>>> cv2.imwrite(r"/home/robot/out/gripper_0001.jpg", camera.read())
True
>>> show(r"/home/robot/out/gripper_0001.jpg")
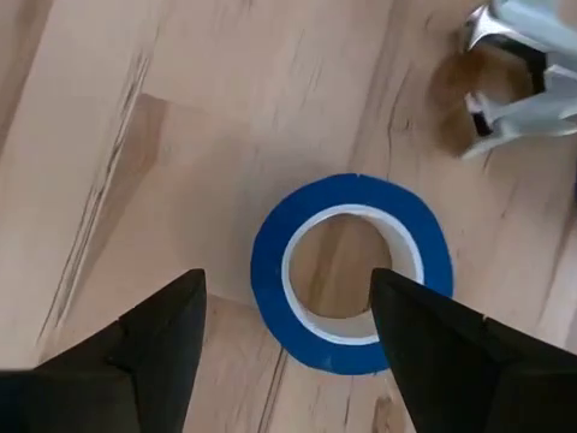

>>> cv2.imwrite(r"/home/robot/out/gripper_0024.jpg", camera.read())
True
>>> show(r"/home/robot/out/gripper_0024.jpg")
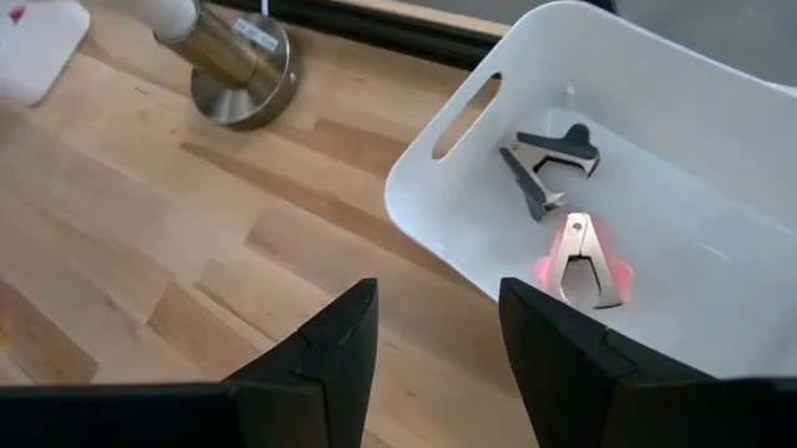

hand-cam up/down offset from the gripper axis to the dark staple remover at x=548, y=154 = 1 centimeter up.
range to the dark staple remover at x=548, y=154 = 23 centimeters.
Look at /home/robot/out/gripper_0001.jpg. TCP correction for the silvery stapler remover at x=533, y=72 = 8 centimeters to the right; 6 centimeters up.
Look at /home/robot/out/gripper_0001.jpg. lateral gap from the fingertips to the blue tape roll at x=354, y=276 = 2 centimeters to the right.
